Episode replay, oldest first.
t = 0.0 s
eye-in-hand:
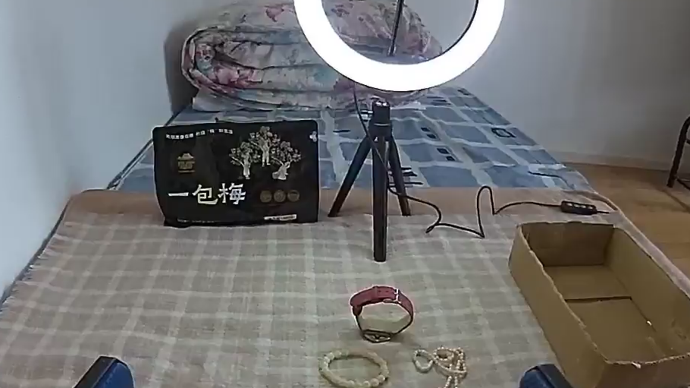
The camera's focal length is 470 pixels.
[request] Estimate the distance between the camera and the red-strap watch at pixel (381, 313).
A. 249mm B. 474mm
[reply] B.
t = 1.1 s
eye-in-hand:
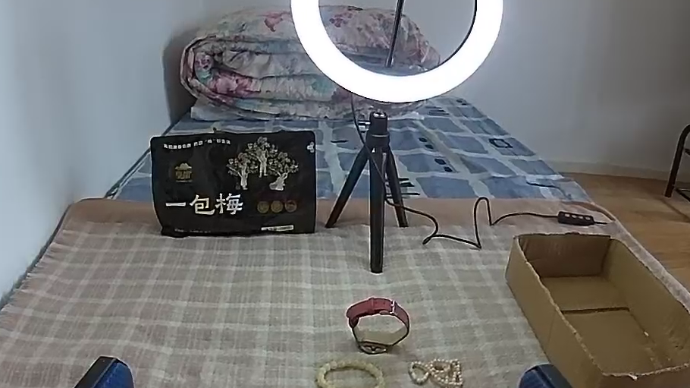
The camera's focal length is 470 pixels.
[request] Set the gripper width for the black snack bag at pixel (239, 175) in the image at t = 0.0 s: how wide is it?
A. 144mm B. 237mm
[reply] A.
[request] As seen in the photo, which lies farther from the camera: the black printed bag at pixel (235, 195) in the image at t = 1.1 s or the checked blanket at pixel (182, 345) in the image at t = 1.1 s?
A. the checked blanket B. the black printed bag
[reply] B.
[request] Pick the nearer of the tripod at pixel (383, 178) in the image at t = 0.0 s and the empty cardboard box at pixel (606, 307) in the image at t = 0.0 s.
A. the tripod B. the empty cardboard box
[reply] B.
